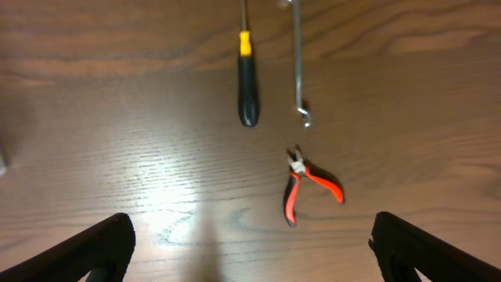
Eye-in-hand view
In camera coordinates, the screwdriver has a depth of 26.5 centimetres.
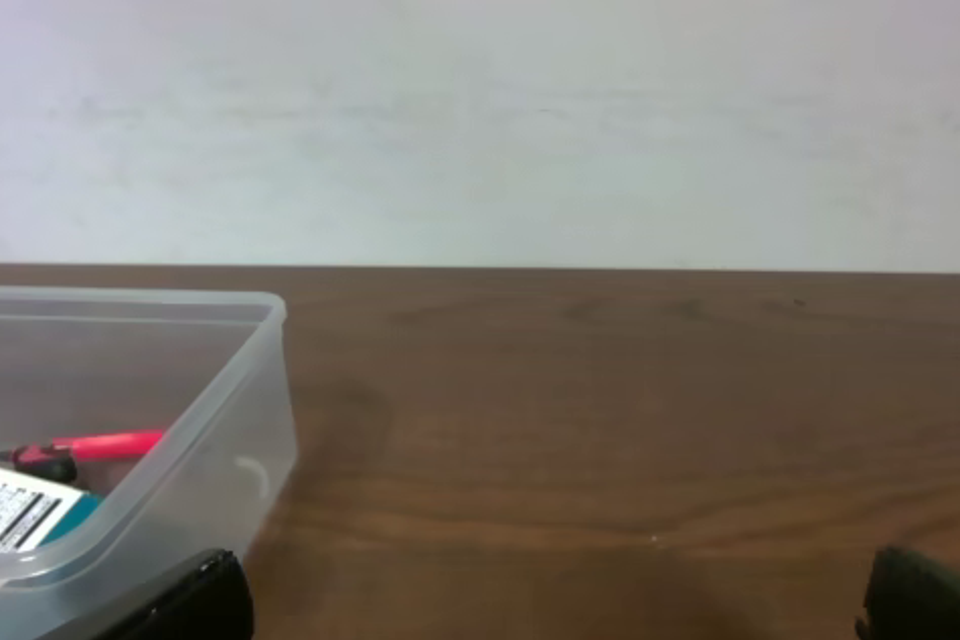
In camera coordinates, the box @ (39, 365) has a depth of 37.2 centimetres.
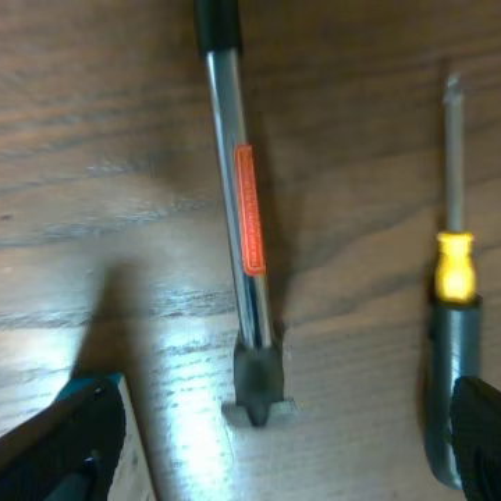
In camera coordinates, the screwdriver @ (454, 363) has a depth of 15.5 centimetres.
